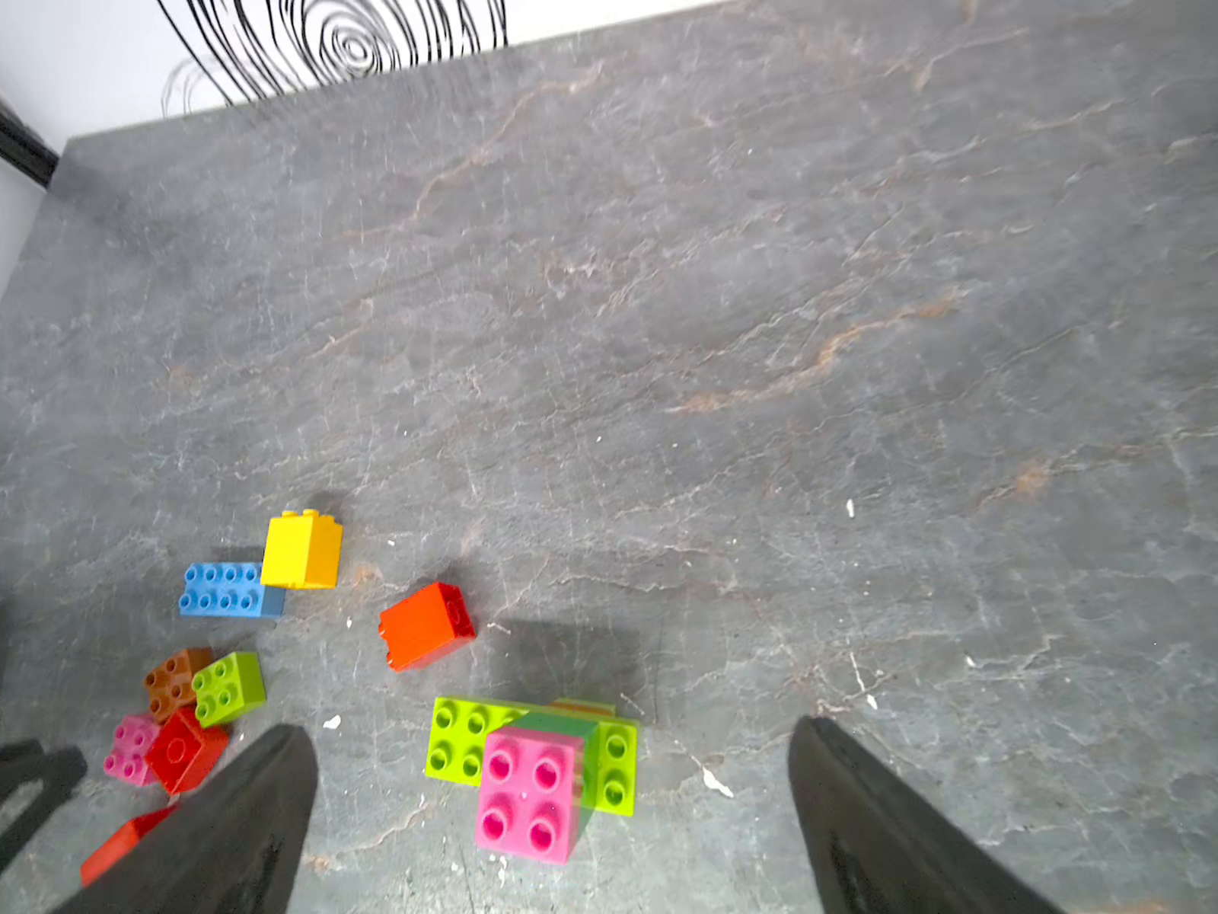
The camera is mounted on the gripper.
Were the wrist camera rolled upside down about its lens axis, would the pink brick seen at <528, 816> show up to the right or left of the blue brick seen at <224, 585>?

Left.

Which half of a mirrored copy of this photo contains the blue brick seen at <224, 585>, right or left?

Right.

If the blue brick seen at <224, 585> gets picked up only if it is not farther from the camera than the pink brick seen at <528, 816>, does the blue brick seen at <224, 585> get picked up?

No.

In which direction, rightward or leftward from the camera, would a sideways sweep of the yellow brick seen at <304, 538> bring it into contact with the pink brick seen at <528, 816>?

Rightward.

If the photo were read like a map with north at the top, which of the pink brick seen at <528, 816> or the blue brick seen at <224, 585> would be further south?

The pink brick.

